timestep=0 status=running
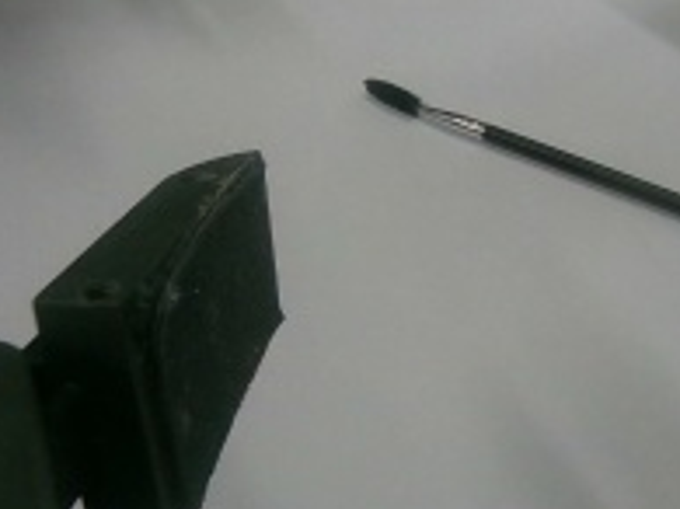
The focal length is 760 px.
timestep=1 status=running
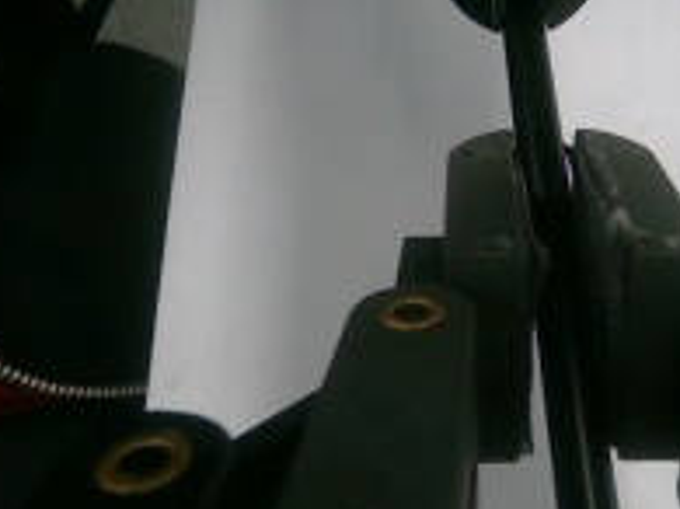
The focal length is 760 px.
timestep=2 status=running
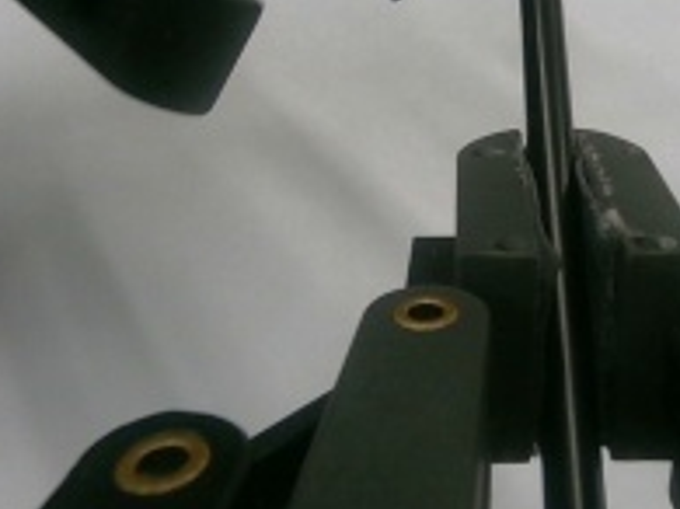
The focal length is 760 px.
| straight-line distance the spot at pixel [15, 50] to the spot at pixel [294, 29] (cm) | 15 |
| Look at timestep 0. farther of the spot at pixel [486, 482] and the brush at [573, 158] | brush at [573, 158] |
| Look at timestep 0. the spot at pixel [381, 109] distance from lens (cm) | 28 |
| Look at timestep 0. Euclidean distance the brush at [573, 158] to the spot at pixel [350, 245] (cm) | 8 |
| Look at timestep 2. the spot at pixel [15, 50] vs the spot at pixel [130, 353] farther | spot at pixel [15, 50] |
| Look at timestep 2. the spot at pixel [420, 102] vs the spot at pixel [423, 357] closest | spot at pixel [423, 357] |
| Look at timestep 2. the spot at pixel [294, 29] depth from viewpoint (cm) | 31 |
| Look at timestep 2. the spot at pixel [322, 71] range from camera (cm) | 29 |
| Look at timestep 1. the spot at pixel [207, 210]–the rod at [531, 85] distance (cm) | 13 |
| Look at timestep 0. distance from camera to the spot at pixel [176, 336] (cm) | 8 |
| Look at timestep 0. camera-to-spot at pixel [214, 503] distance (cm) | 20 |
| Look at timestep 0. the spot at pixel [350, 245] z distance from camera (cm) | 24 |
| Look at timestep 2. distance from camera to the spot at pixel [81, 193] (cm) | 30 |
